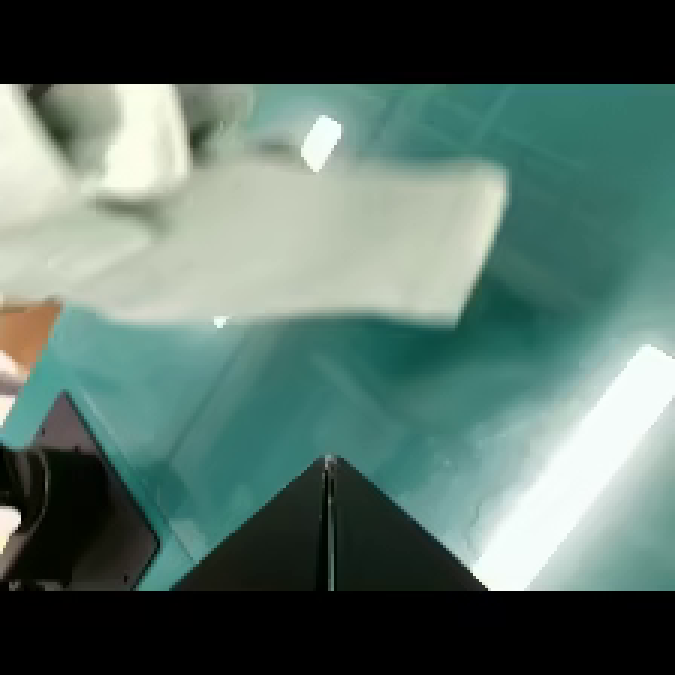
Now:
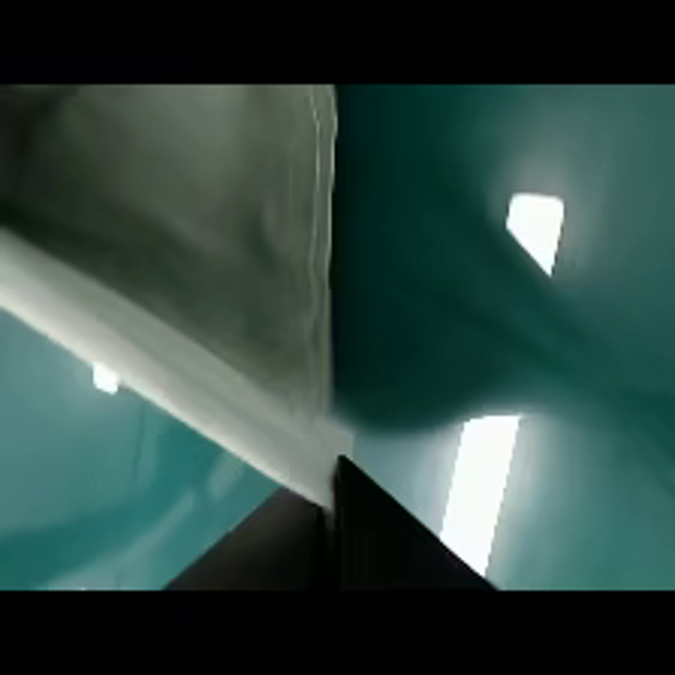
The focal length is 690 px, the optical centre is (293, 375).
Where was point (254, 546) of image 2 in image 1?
on the gripper
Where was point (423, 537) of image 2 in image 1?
on the gripper
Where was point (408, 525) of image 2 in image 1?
on the gripper
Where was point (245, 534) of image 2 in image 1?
on the gripper
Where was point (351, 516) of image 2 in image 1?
on the gripper
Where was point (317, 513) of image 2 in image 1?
on the gripper
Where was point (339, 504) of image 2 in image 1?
on the gripper
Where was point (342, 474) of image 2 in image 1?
on the gripper
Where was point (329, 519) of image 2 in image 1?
on the gripper
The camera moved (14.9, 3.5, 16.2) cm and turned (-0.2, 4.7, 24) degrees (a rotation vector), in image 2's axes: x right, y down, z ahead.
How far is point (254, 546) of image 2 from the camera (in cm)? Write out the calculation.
In image 1: it moves with the camera, so can't triangulate
Depth ≈ 11.7 cm
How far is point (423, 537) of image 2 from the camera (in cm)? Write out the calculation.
In image 1: it moves with the camera, so can't triangulate
Depth ≈ 12.1 cm
